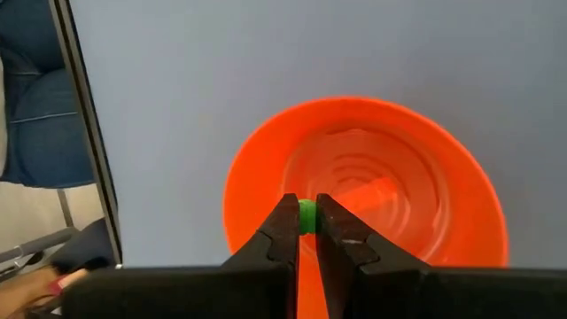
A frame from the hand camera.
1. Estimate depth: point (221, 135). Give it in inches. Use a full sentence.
The distance from the camera to point (221, 135) is 7.4 in.
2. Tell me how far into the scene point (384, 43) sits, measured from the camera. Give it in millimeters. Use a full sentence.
Point (384, 43) lies at roughly 139 mm from the camera.
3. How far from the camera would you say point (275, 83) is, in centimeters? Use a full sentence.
Point (275, 83) sits 16.6 cm from the camera.
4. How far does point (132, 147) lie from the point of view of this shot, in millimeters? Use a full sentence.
In camera coordinates, point (132, 147) has a depth of 225 mm.
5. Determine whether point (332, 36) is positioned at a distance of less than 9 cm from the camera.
no
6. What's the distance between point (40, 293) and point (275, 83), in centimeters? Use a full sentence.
Between point (40, 293) and point (275, 83), the distance is 108.9 cm.
